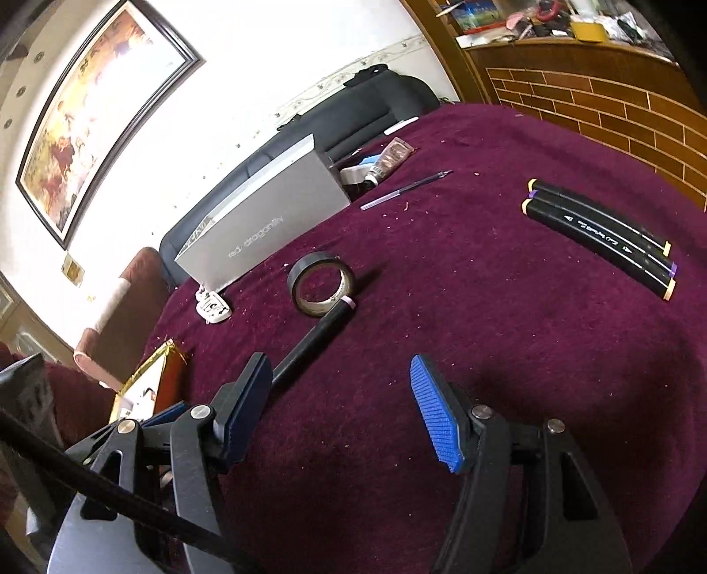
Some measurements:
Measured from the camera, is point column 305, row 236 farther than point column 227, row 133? No
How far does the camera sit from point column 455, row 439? Roughly 6 cm
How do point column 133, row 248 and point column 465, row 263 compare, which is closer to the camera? Point column 465, row 263
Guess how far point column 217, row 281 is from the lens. Roughly 43 cm
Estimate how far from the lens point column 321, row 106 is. Roughly 122 cm
